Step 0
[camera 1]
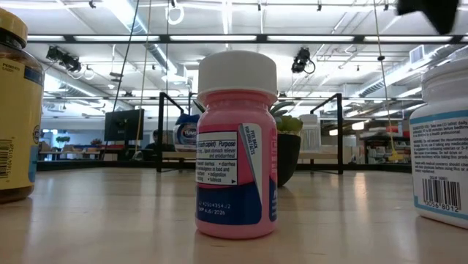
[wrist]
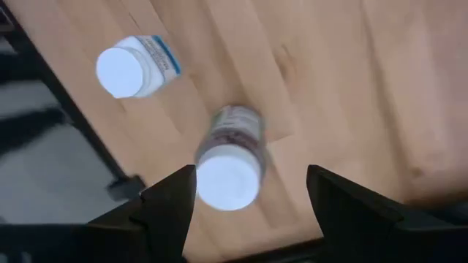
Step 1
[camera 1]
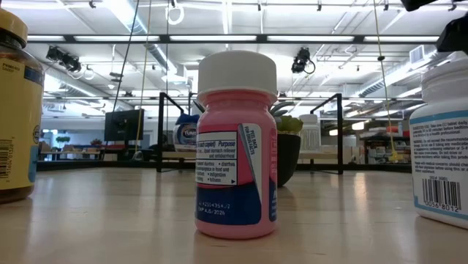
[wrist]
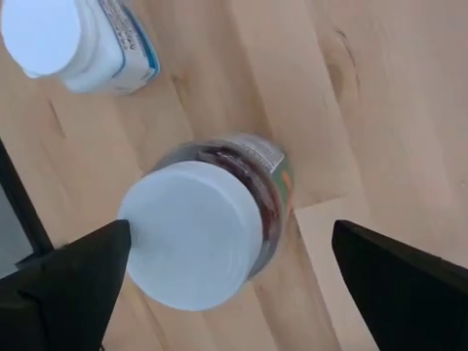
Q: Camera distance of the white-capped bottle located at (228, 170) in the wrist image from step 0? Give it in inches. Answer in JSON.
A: {"value_in": 7}
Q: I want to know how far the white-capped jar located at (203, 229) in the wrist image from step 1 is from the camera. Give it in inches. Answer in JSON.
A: {"value_in": 4}
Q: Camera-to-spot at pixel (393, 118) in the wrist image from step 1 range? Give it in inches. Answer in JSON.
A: {"value_in": 8}
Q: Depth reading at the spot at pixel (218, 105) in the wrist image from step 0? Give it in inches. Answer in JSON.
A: {"value_in": 11}
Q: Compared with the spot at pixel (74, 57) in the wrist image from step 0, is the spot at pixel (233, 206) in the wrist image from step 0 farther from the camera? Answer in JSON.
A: {"value": false}
